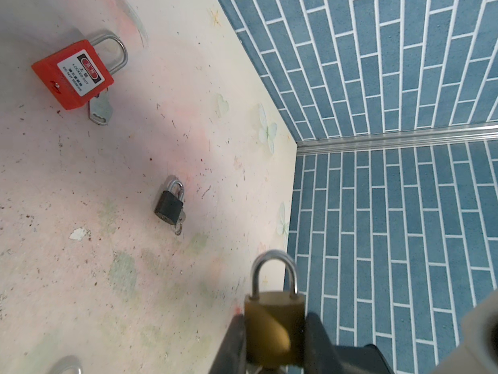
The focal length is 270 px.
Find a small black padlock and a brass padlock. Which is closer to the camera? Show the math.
Small black padlock: at (169, 207), depth ≈ 33.0 cm
Brass padlock: at (273, 316), depth ≈ 8.8 cm
Depths: 8.8 < 33.0
Answer: brass padlock
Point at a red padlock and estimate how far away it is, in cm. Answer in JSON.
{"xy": [75, 74], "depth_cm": 22.7}
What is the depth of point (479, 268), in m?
0.604
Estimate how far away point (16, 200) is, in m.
0.203
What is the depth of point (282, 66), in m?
0.626
